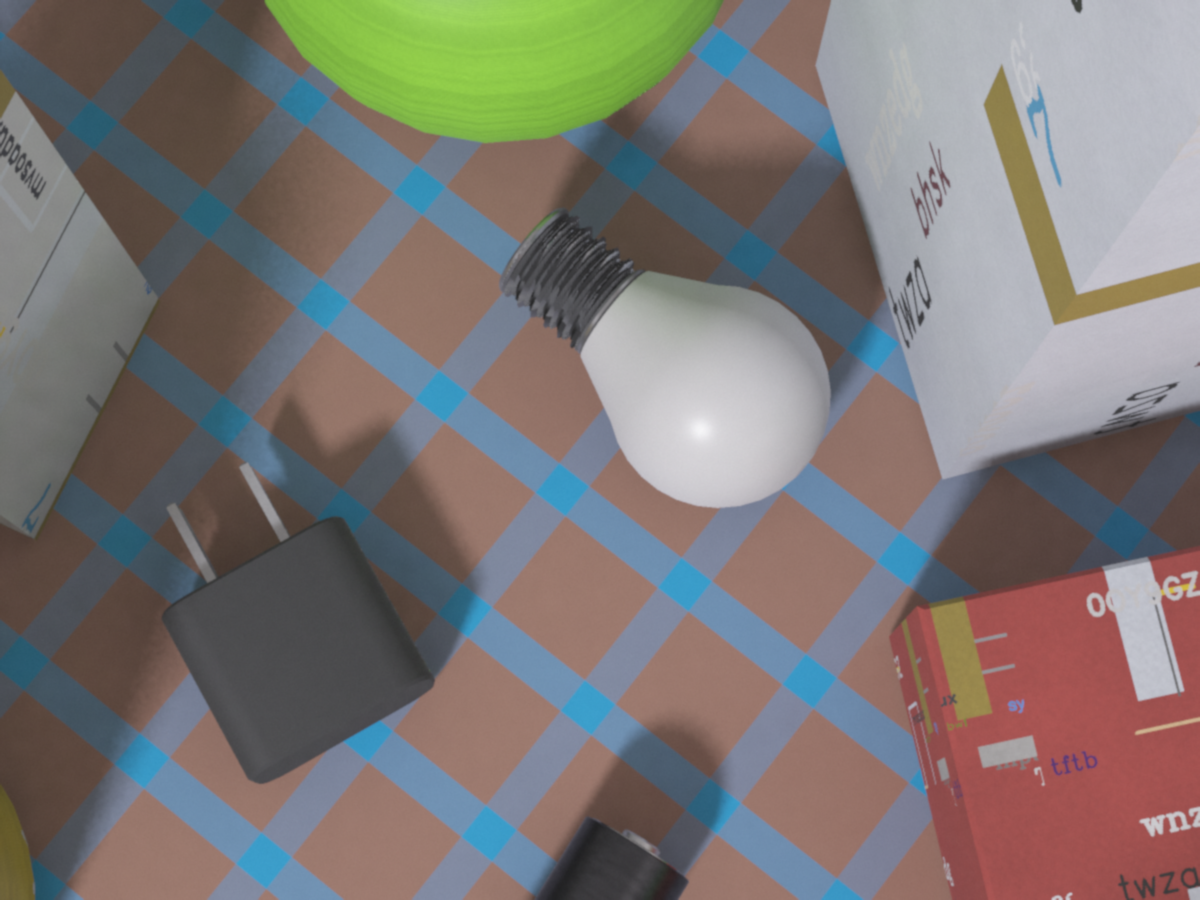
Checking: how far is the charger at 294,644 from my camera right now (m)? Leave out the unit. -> 0.350
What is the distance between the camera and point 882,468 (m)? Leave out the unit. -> 0.375
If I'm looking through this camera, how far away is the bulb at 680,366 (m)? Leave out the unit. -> 0.344
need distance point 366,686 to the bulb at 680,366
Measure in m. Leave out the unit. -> 0.067
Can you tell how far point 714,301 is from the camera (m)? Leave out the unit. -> 0.350
